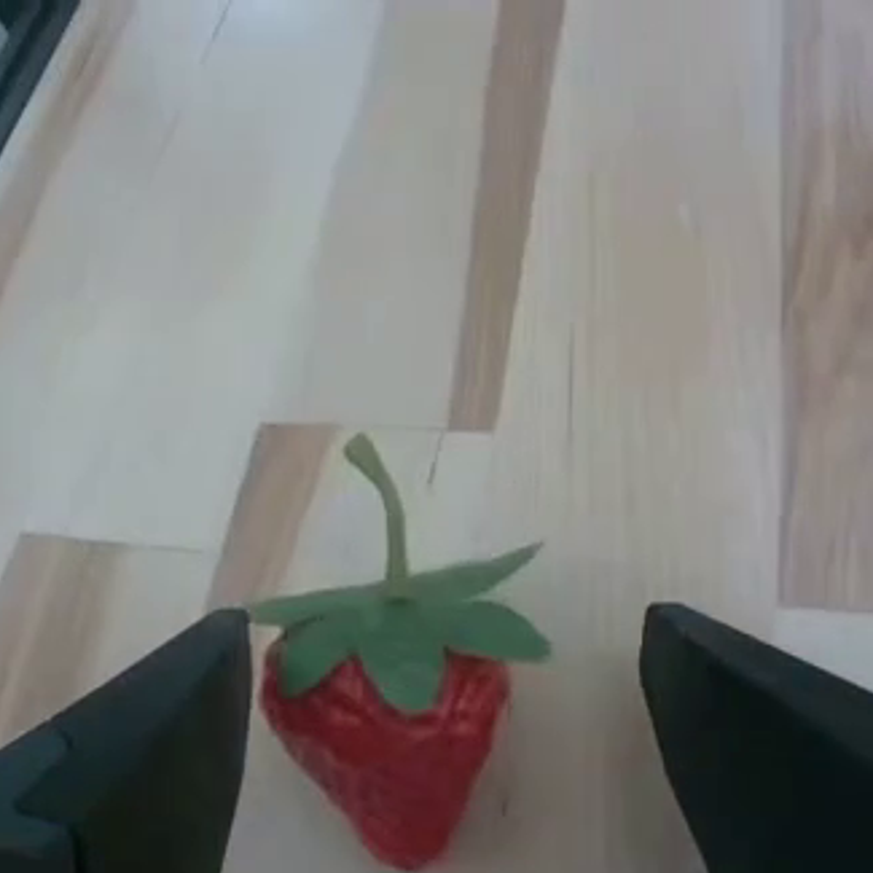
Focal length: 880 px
From the lens, the red toy strawberry at pixel column 390, row 753 is about 4 inches away.
